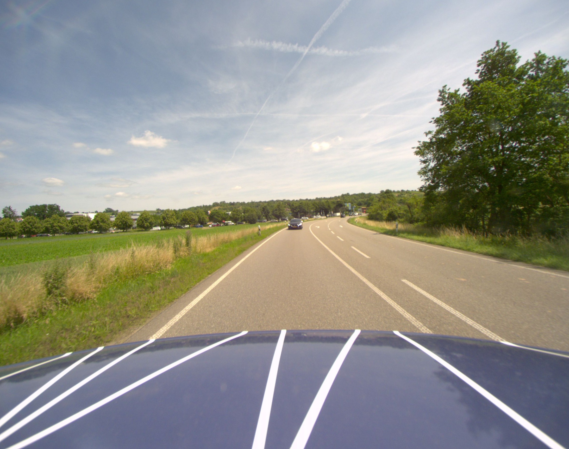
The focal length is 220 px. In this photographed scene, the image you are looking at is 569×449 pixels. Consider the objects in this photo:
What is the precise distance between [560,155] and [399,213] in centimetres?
2646

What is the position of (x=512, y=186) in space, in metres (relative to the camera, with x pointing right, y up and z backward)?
(14.32, 2.38, -13.77)

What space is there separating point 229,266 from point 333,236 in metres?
11.9

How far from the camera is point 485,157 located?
13543mm

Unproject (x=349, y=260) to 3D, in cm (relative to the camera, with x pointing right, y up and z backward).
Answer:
(245, -135, -832)

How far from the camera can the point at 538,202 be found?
14.5m

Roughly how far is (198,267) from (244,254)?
3303mm

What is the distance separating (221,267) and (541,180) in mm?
18339

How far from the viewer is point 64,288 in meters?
4.10

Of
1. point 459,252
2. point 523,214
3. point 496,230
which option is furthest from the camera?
point 523,214

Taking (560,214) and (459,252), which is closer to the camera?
(459,252)

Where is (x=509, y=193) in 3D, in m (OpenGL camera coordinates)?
(13.75, 1.89, -13.40)

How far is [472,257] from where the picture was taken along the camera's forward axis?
822 centimetres

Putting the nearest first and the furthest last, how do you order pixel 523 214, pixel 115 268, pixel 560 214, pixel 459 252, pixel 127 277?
1. pixel 127 277
2. pixel 115 268
3. pixel 459 252
4. pixel 560 214
5. pixel 523 214

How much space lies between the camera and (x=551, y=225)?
13217 millimetres

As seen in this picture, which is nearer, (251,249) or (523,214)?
(251,249)

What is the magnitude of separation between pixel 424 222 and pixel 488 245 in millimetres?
23566

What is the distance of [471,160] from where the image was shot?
14.2 metres

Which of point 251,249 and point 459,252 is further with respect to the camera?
point 251,249

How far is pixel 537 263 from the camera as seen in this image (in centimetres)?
646

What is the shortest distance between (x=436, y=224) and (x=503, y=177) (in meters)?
11.4

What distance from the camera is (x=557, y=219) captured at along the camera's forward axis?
42.2 feet

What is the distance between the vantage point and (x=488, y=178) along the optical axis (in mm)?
14572
